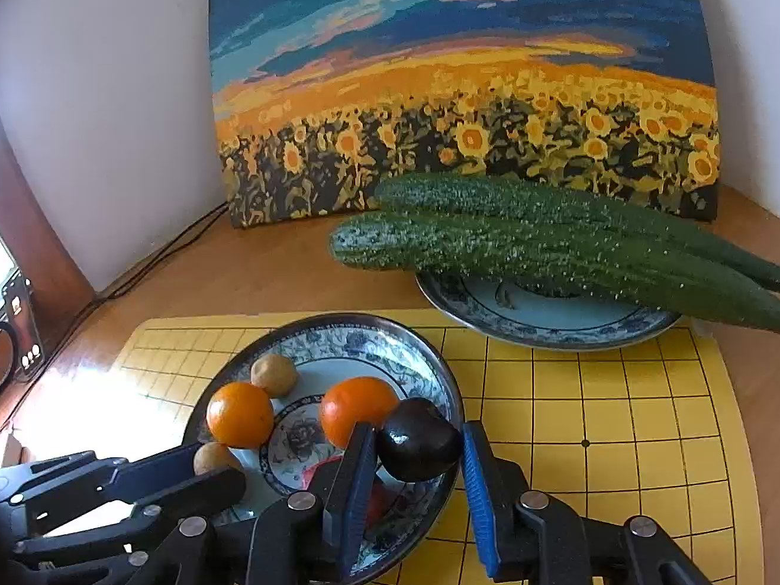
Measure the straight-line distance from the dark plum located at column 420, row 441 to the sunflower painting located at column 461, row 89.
approx. 27.1 cm
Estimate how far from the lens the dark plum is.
approx. 11.2 cm
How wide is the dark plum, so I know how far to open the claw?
approx. 2.6 cm
